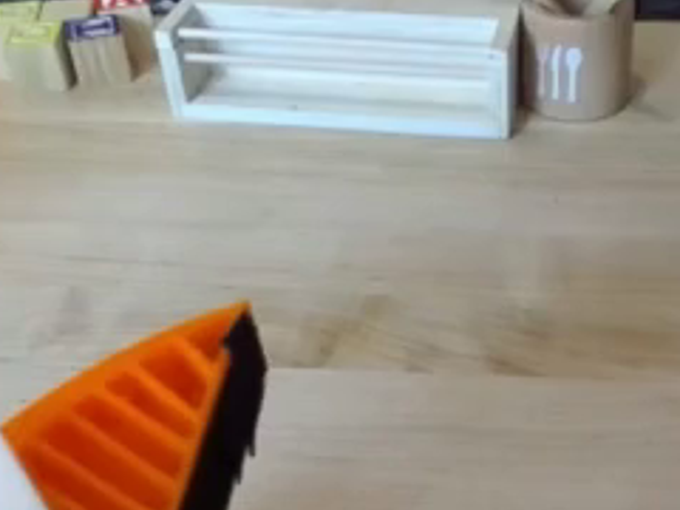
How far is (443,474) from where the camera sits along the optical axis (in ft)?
1.25

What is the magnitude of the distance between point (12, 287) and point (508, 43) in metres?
0.27

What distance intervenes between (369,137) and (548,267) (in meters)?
0.15

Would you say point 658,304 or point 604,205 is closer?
point 658,304

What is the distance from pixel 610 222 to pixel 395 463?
179 millimetres

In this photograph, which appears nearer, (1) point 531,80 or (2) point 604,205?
(2) point 604,205

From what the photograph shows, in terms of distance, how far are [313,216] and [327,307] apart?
0.07 meters

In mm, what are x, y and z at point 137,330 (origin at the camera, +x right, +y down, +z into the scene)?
(-86, 32, 460)

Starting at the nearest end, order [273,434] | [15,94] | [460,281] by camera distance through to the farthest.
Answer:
1. [273,434]
2. [460,281]
3. [15,94]

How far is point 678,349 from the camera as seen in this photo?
42.0 centimetres

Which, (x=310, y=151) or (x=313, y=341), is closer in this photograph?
(x=313, y=341)

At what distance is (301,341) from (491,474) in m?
0.11

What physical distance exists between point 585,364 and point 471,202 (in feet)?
0.41

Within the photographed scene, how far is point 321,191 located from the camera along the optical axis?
534 mm

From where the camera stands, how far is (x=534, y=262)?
47.4 centimetres

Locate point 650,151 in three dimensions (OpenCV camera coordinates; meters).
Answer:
(0.166, -0.055, 0.539)

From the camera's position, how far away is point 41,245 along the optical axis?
1.692 feet

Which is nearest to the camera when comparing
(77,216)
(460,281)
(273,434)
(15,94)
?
(273,434)

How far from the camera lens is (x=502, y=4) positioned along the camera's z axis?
0.57m

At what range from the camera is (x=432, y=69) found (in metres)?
0.56

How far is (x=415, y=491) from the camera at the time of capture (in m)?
0.38

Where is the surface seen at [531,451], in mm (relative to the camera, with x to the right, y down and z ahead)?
(72, 74, 385)

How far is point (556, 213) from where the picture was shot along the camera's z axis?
502 millimetres
